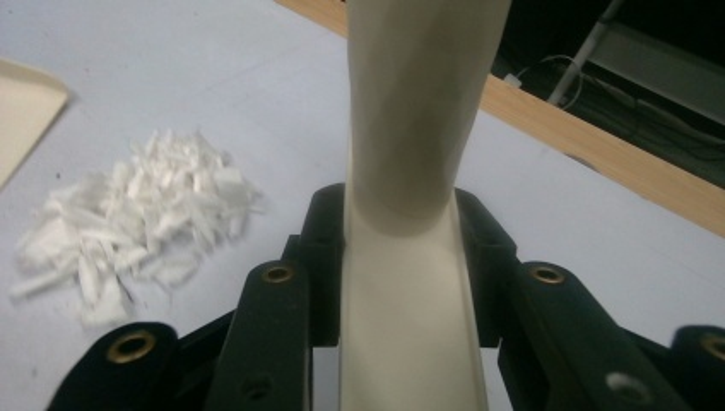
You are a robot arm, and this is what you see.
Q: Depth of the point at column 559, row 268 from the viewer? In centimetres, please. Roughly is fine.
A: 7
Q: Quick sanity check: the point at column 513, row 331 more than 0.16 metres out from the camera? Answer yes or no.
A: no
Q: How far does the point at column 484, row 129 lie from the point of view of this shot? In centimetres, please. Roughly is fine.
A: 31
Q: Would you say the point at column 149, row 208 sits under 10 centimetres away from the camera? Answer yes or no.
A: no
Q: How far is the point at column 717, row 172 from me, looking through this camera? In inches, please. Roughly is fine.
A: 57
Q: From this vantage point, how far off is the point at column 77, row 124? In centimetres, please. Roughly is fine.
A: 26
